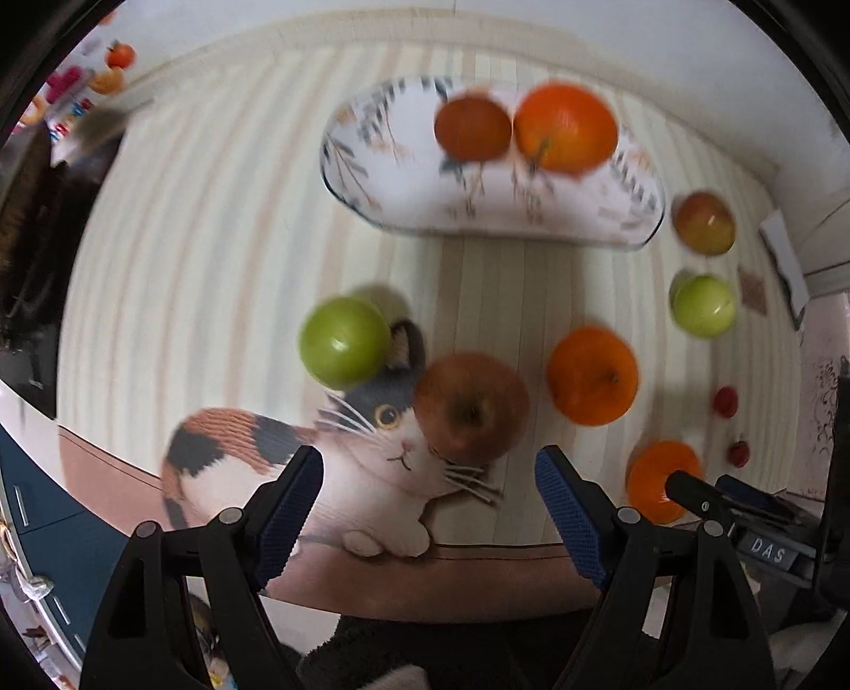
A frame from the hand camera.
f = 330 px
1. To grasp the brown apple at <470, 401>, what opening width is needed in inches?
About 2.3 in
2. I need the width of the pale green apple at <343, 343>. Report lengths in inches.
About 1.9 in
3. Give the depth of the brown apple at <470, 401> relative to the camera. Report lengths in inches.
About 6.0 in
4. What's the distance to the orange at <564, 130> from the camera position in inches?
About 6.3 in
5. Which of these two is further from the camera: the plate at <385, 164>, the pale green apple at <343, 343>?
The plate
